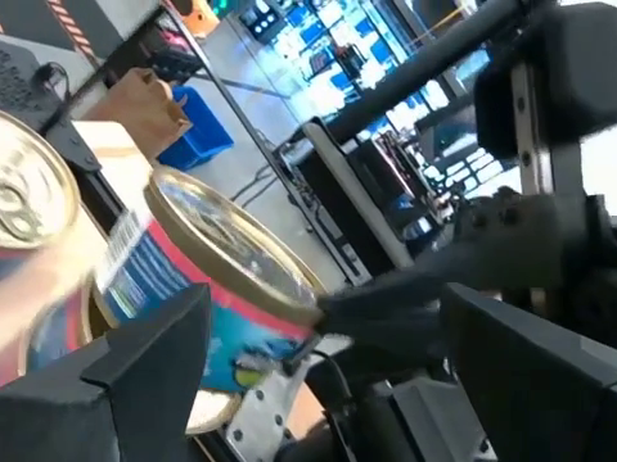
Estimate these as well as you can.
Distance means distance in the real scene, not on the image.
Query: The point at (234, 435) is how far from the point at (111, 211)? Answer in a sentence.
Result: Measured in 3D, the distance from the point at (111, 211) to the point at (234, 435) is 20.9 centimeters.
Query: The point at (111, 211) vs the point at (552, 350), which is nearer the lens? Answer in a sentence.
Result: Of the point at (111, 211) and the point at (552, 350), the lower depth value goes to the point at (552, 350).
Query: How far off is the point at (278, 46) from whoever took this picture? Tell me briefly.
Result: The depth of the point at (278, 46) is 473.0 centimeters.
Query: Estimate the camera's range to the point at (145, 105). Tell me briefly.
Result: The point at (145, 105) sits 164.1 centimeters from the camera.
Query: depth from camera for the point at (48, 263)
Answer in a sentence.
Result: The photo places the point at (48, 263) at a depth of 23.7 centimeters.
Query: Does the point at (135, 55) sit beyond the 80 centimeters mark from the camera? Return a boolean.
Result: True
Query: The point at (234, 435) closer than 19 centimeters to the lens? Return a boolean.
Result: False
